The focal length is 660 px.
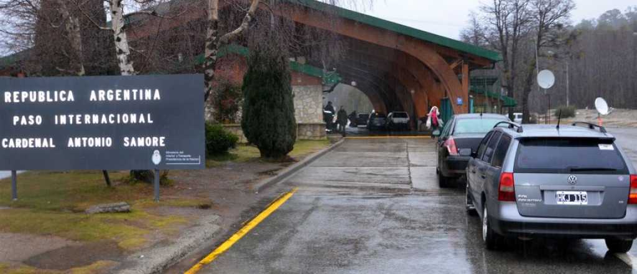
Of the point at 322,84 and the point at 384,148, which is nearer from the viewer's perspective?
the point at 384,148

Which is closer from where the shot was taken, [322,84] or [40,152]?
[40,152]

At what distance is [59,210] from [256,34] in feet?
29.9

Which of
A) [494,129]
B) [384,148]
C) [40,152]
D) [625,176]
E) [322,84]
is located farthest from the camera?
[322,84]

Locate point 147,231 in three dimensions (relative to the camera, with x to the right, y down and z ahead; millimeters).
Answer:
(-2377, 1312, 9195)

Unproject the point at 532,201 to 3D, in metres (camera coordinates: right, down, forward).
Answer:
(2.44, 0.73, 7.54)

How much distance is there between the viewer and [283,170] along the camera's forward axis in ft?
59.9

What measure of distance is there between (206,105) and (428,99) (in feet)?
75.5

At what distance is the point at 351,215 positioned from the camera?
1119 centimetres

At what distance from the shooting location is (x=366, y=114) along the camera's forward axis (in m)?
74.4

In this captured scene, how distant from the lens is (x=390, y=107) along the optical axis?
69625mm

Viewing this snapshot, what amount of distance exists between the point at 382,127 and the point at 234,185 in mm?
40886

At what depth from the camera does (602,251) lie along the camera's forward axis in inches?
332

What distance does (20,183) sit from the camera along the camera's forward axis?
14.6 m

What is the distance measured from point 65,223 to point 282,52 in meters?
10.7

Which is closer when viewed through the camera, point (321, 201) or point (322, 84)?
point (321, 201)

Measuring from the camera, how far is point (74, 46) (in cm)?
1797

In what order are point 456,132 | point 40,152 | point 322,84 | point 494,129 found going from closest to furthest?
point 494,129 < point 40,152 < point 456,132 < point 322,84

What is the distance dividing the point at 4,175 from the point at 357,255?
11800 millimetres

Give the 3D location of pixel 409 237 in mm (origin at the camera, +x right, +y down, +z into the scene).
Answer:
(1271, 1410, 9273)

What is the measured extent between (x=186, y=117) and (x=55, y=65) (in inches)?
382

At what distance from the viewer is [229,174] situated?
17250mm

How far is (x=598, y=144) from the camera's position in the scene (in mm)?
7688
